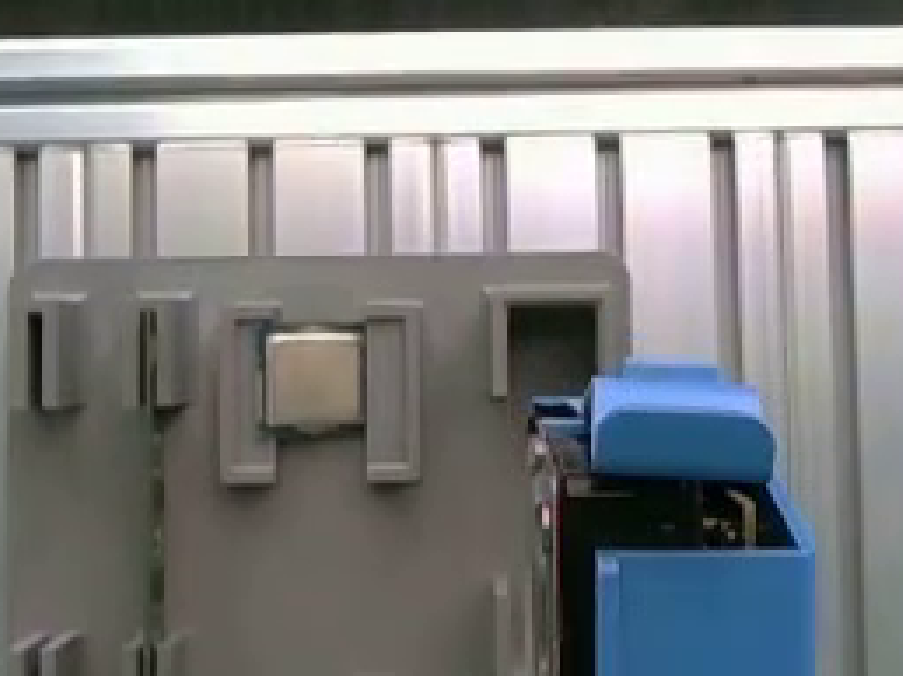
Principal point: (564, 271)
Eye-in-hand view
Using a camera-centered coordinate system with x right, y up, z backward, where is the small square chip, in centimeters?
(-7.9, -3.9, -44.9)
